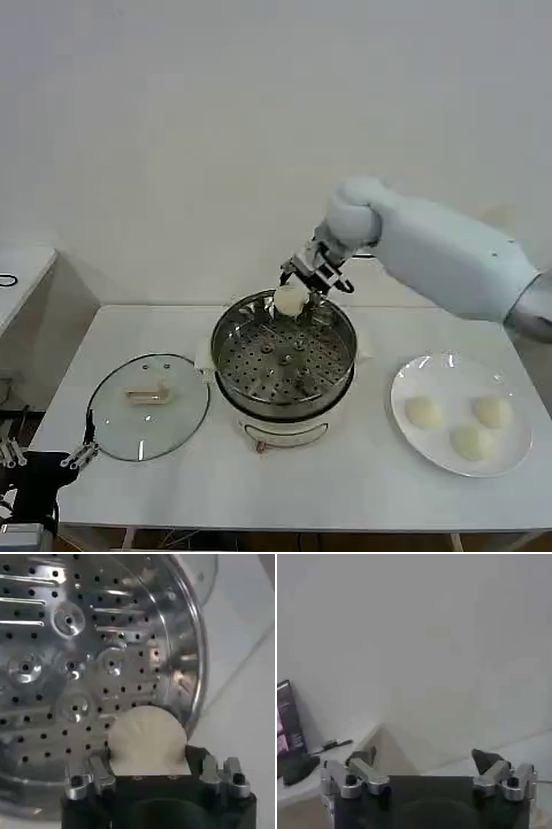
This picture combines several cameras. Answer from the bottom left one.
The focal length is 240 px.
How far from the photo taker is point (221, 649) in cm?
59.8

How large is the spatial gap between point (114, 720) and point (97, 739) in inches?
1.25

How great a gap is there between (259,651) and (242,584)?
6.99 inches

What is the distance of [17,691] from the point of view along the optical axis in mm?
268

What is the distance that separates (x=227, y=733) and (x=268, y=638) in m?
0.33

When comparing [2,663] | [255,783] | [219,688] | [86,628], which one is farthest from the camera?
[219,688]

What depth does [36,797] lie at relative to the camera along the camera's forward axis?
0.792 ft

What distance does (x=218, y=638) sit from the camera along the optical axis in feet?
1.94

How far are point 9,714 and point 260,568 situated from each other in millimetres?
698

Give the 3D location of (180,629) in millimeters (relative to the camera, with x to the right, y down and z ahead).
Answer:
(54, -78, 310)

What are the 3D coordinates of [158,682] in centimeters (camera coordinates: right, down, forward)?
(2.9, -1.2, 34.1)

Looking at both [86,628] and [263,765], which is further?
[263,765]

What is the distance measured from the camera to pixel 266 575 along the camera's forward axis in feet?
2.16

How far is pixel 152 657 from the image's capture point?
0.34 meters

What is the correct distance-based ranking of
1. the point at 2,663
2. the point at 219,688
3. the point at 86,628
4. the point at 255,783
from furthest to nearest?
the point at 219,688 > the point at 255,783 > the point at 86,628 > the point at 2,663

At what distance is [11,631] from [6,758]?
0.14m

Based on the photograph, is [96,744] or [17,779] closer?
[17,779]

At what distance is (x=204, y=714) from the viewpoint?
589 mm

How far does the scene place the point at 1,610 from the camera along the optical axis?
0.26 m

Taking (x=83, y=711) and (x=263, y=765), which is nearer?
(x=83, y=711)

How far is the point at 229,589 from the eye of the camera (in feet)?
1.97

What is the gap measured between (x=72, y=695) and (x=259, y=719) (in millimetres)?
366

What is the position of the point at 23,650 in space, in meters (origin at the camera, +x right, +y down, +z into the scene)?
(-0.125, -0.045, 0.267)
